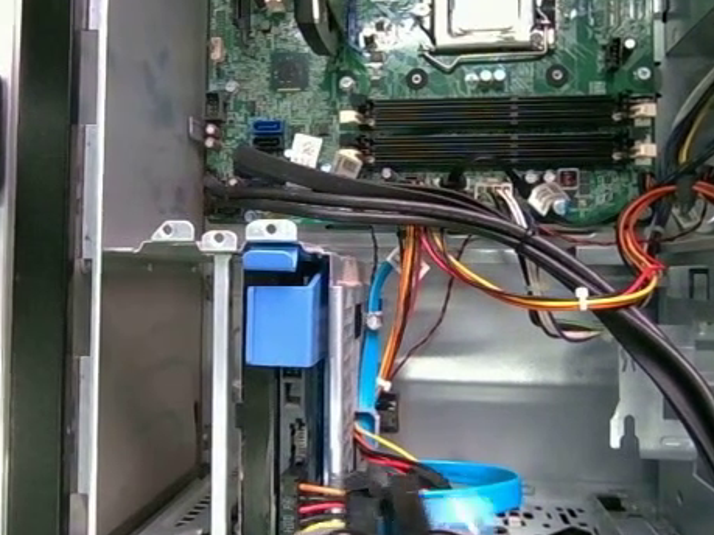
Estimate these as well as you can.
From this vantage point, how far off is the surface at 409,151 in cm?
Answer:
About 33.3 cm
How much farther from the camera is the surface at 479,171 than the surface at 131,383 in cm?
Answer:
About 6.0 cm
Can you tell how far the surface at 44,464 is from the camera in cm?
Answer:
About 19.3 cm
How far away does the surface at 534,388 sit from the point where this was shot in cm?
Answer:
About 34.6 cm
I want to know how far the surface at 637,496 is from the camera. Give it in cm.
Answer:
About 33.5 cm
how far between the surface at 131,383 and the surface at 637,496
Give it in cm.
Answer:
About 26.9 cm
